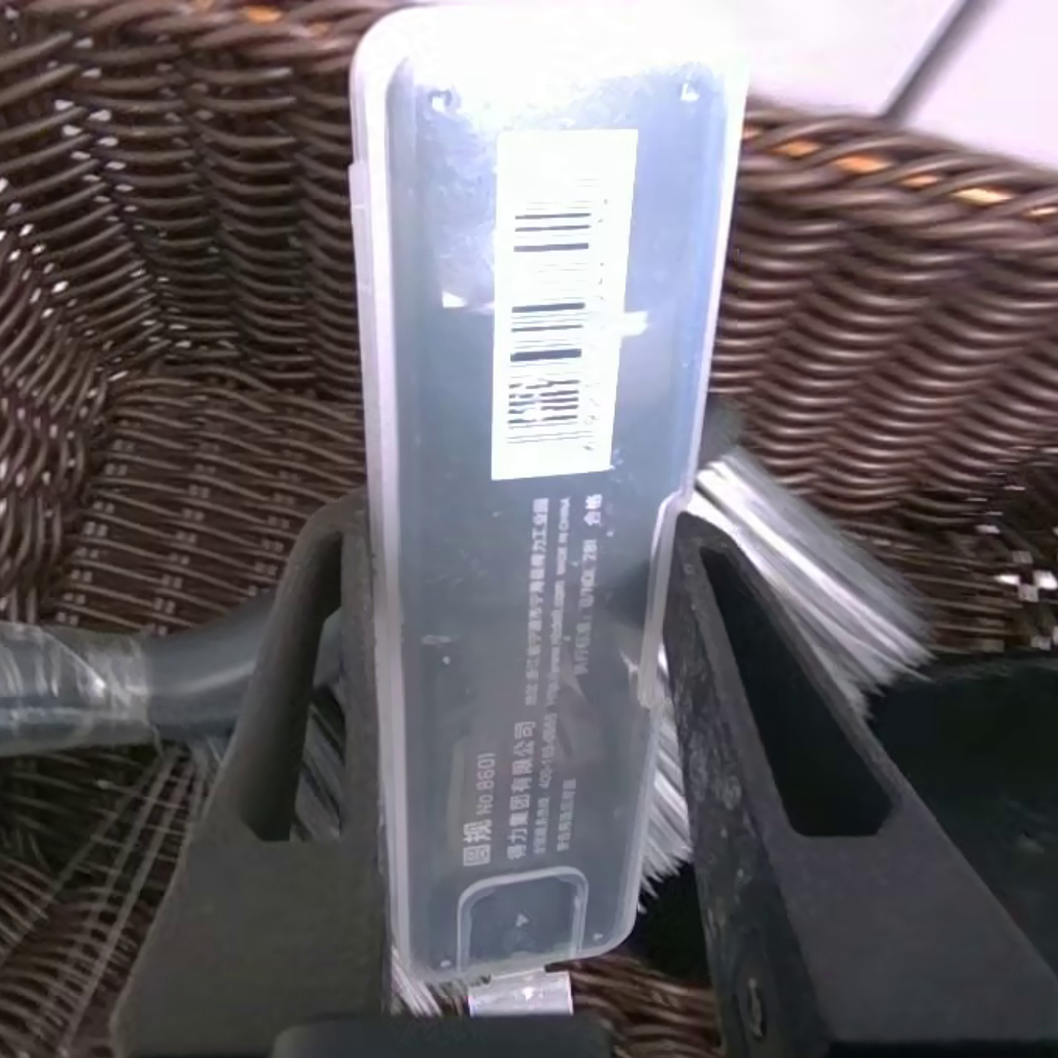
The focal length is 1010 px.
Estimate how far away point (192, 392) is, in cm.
25.6
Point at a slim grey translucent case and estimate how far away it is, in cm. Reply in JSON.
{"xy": [545, 114], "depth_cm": 11.8}
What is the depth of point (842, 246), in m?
0.18
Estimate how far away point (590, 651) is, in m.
0.15
